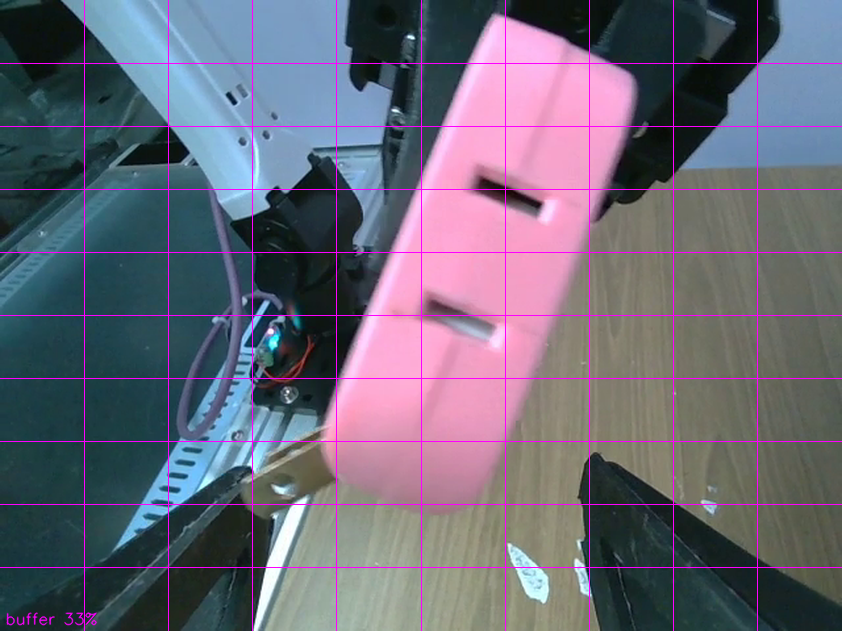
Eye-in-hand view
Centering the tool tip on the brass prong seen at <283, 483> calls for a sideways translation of 0.023 meters left.
